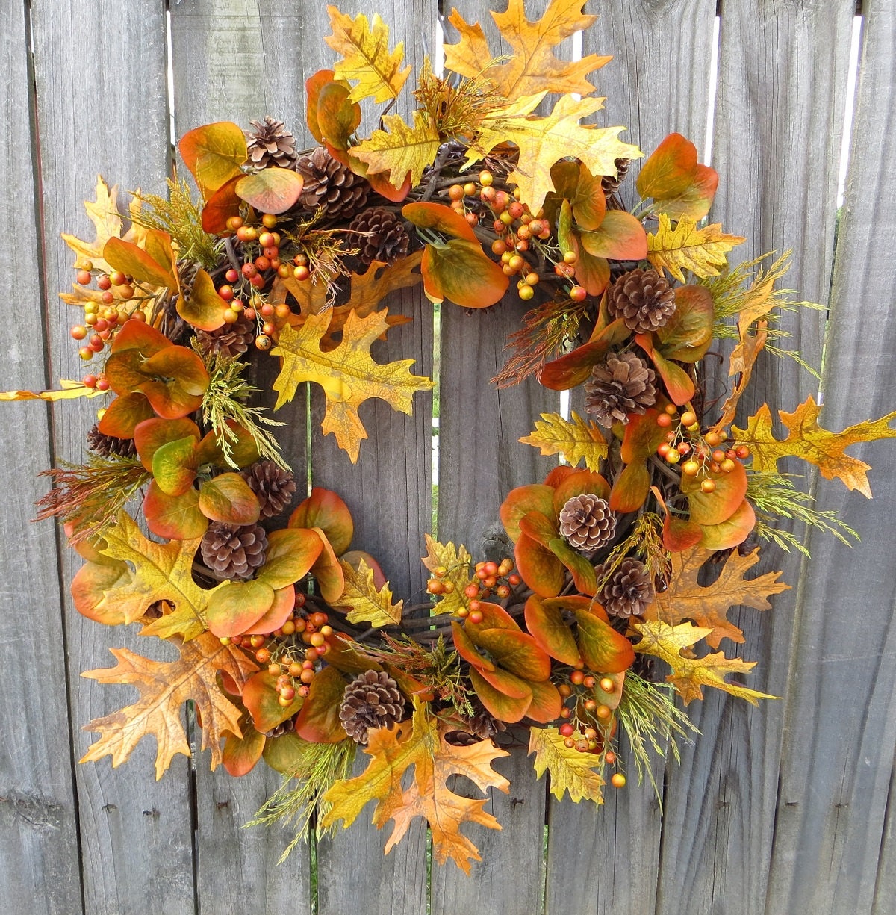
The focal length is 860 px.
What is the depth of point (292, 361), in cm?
71.8
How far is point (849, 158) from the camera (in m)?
0.787
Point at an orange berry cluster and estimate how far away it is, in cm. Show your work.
Pixel: (696, 447)
Endpoints: (656, 417), (730, 471)
Span in pixels = sqrt((730 - 656)^2 + (471 - 417)^2) = 92 px
Real span: about 7.4 cm
Distance from the camera = focal length * real span / span in pixels = 860 * 7.4 / 92 = 69.2 cm
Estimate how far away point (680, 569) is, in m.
0.741
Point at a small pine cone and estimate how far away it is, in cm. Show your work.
Pixel: (620, 389)
Endpoints: (591, 414), (646, 364)
Span in pixels = sqrt((646 - 591)^2 + (414 - 364)^2) = 74 px
Real span: about 6.0 cm
Distance from the camera = focal length * real span / span in pixels = 860 * 6.0 / 74 = 69.7 cm
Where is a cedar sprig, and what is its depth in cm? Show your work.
Pixel: (235, 408)
Endpoints: (195, 337), (284, 470)
Span in pixels = sqrt((284 - 195)^2 + (470 - 337)^2) = 160 px
Real span: about 12.9 cm
Distance from the camera = focal length * real span / span in pixels = 860 * 12.9 / 160 = 69.3 cm
